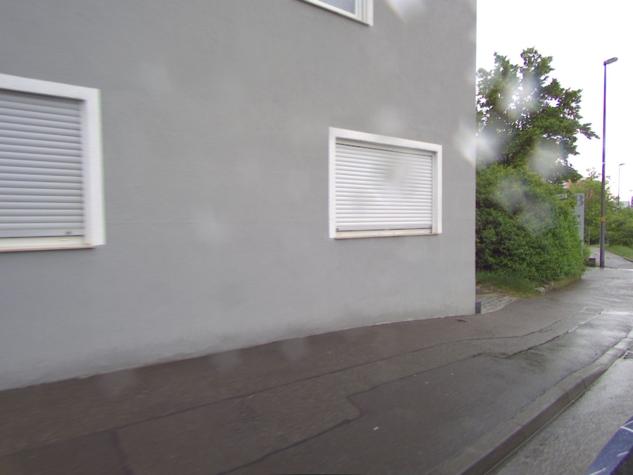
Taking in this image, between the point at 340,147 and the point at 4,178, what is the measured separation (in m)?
3.54

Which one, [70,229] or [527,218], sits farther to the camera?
[527,218]

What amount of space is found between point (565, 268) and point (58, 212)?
11314mm

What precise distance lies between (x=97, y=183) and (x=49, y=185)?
0.36 m

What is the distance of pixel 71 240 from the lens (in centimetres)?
350

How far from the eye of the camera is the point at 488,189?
36.5 ft

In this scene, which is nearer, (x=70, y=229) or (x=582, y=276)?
(x=70, y=229)

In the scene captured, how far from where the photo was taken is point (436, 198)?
6306 mm

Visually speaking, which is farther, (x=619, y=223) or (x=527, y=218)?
(x=619, y=223)

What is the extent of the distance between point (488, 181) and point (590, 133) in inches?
352

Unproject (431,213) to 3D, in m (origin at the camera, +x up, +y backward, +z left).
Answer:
(0.37, -6.27, -1.85)

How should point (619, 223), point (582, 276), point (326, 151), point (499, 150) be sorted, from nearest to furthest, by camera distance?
1. point (326, 151)
2. point (582, 276)
3. point (499, 150)
4. point (619, 223)

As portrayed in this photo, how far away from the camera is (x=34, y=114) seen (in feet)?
10.7

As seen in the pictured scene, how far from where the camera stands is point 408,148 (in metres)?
5.92

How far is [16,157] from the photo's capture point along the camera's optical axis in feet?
10.6

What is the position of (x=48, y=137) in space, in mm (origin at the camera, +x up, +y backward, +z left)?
(819, -3347, 2275)

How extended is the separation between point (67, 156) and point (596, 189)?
309ft

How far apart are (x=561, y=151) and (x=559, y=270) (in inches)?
367

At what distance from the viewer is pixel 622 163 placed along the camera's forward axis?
4572 cm

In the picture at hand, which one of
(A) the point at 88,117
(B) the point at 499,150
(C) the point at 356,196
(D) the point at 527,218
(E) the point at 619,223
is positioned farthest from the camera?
(E) the point at 619,223

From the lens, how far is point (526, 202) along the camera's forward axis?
10763mm

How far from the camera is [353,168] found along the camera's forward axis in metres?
5.30

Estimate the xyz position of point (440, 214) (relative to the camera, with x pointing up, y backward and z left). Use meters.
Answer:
(0.35, -6.29, -2.00)
